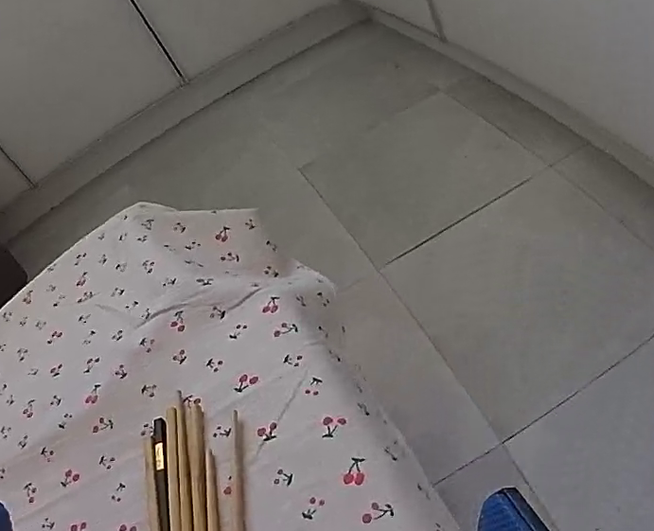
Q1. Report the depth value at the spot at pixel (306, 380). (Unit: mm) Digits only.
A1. 365

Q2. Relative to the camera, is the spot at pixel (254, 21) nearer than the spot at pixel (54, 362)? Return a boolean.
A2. False

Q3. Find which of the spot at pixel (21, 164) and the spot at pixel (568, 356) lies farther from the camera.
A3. spot at pixel (21, 164)

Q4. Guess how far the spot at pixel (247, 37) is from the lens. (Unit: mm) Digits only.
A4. 1188

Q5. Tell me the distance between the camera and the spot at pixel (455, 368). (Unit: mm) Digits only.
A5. 631

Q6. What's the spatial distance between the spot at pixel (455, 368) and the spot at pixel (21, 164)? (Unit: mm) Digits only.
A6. 995

